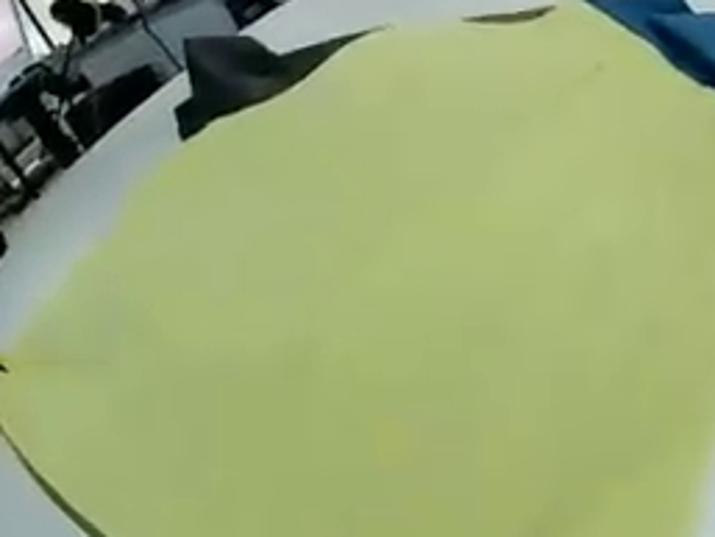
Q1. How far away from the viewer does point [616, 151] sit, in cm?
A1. about 23.2 cm

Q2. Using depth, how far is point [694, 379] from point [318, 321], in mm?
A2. about 133 mm

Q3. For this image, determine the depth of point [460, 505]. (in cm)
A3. about 14.1 cm

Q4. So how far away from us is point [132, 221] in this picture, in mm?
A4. about 383 mm

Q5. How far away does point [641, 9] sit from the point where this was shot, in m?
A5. about 0.327 m

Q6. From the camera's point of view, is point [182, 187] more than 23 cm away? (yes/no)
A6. yes

